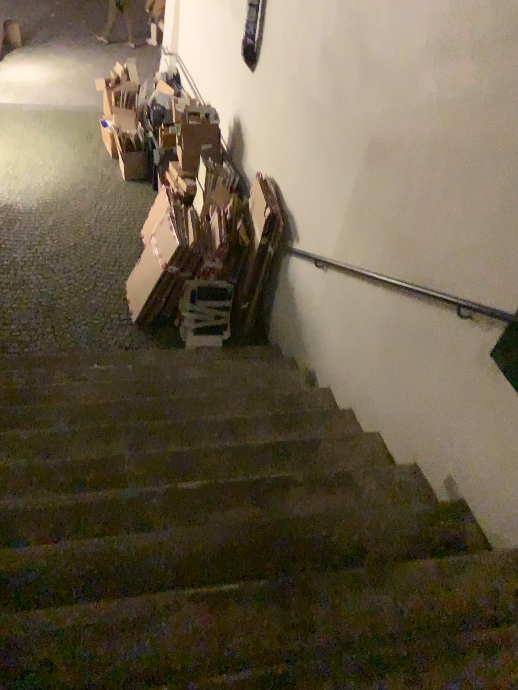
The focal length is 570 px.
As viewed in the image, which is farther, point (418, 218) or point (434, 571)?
point (418, 218)

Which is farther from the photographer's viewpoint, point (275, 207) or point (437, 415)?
point (275, 207)

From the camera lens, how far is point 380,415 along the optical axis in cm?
306

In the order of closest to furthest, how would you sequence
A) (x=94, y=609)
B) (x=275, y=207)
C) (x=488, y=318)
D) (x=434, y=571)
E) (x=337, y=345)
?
1. (x=94, y=609)
2. (x=434, y=571)
3. (x=488, y=318)
4. (x=337, y=345)
5. (x=275, y=207)

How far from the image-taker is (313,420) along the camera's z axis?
3432 millimetres

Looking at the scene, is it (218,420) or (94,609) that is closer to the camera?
(94,609)

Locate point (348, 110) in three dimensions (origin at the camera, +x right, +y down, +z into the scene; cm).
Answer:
(50, -127, 319)

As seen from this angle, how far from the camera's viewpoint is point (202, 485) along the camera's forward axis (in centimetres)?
259

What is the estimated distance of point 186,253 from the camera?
15.4 ft

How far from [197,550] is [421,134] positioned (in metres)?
1.99

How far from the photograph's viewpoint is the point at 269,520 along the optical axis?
231 centimetres

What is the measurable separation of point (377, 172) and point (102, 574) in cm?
225

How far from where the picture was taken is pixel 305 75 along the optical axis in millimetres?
3729

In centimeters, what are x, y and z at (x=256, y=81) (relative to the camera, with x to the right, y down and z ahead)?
(-1, -210, 469)

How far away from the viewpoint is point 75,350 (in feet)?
14.5

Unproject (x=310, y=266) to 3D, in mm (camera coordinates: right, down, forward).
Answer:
(355, -482, 3895)

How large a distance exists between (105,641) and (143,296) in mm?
3356

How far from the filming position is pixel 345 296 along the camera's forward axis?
3416 millimetres

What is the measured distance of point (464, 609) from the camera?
1.89m

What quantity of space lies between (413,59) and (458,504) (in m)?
1.95

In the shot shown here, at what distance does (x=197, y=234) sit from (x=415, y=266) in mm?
2461

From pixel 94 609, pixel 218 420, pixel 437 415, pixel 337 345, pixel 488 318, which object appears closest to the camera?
pixel 94 609

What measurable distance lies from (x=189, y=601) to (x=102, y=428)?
1.49 m
